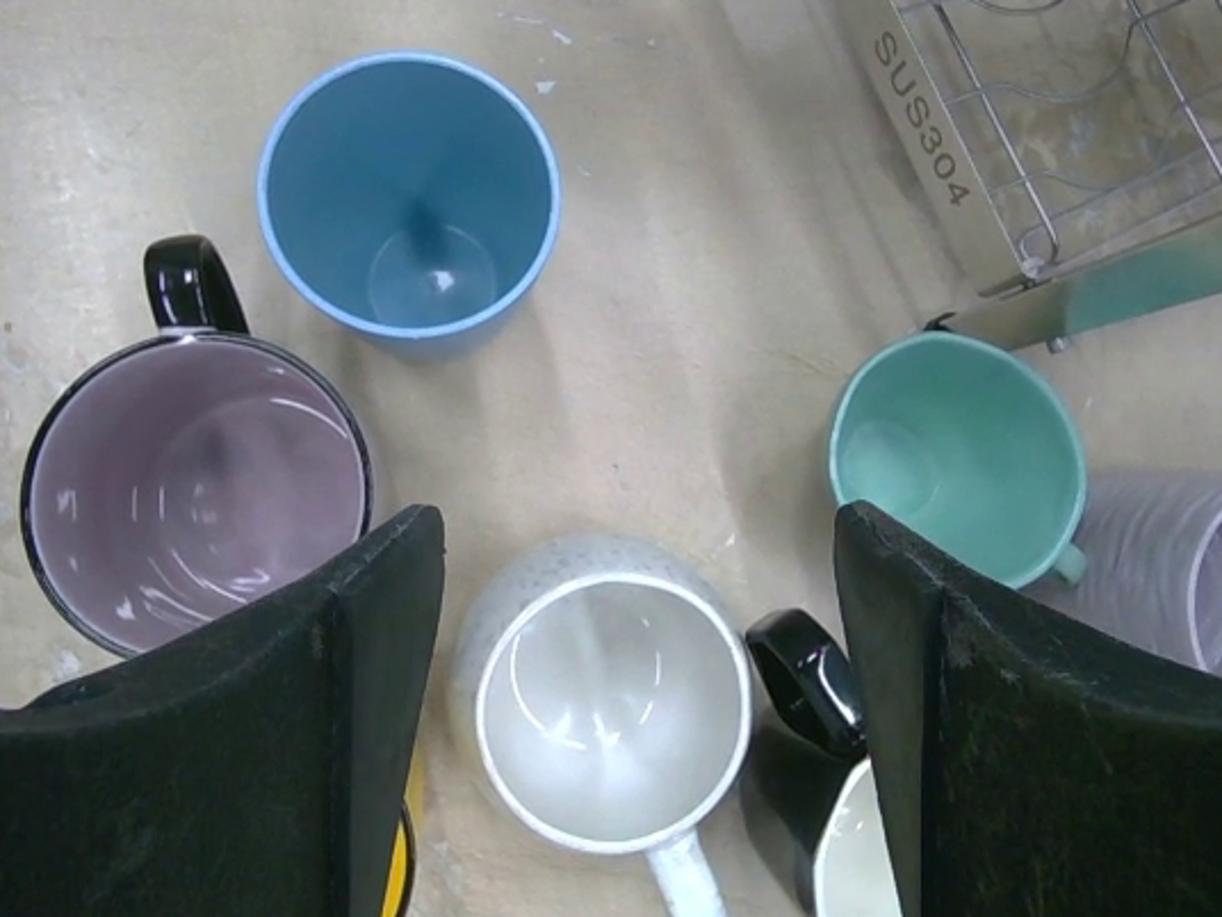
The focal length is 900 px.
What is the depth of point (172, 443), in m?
0.28
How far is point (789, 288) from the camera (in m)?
0.36
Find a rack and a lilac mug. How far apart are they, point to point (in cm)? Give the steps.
Rack: at (1088, 69), depth ≈ 39.8 cm
Lilac mug: at (197, 475), depth ≈ 29.4 cm
Gap in the image plane ≈ 38.9 cm
Depth gap = 39.8 - 29.4 = 10.4 cm
Distance = √(gap in the image plane² + depth gap²) = √(38.9² + 10.4²) = 40.3 cm
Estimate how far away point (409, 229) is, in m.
0.34
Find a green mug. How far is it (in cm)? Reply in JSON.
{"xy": [951, 436], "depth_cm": 34.7}
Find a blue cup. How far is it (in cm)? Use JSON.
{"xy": [409, 172], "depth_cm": 29.9}
